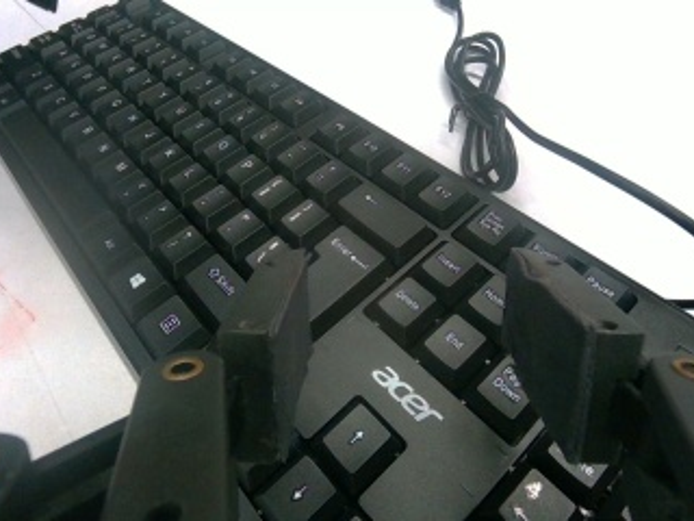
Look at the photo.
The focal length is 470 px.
From the camera, how far is the surface at (90,209) (m)?
Answer: about 0.191 m
I'm trying to figure out if the surface at (374,500) or the keyboard at (176,140) is closer to the camera. Which?
Answer: the surface at (374,500)
In this photo, does the surface at (317,326) lie less than 0.2 m from the point the shot was taken from? Answer yes or no.
Answer: yes
Which is the far one, the surface at (200,85) or the surface at (608,378)?
Answer: the surface at (200,85)
closer to camera: the surface at (118,491) or the surface at (551,237)?
Answer: the surface at (118,491)
